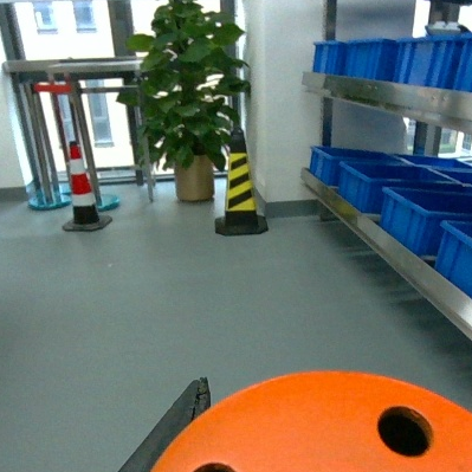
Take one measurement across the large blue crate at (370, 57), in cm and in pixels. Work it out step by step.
Real size: about 16.2 cm
Edge pixels: (370, 39), (370, 78)
Apparent size = 78 - 39 = 39 px
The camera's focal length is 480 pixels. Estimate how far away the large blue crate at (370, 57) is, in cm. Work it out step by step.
Depth = focal length * real size / apparent size = 480 * 16.2 / 39 = 199.4 cm
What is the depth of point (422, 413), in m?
0.087
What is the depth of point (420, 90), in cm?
158.8
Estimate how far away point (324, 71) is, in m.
2.545
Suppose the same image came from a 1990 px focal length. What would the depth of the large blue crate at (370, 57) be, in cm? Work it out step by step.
Depth = focal length * real size / apparent size = 1990 * 16.2 / 39 = 826.6 cm
